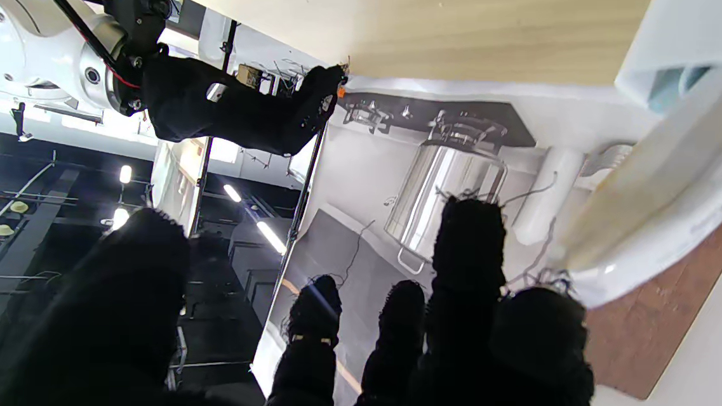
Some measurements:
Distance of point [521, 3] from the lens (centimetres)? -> About 35.4 centimetres from the camera.
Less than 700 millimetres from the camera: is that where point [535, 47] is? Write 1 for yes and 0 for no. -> 1
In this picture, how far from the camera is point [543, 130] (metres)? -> About 0.574 metres.
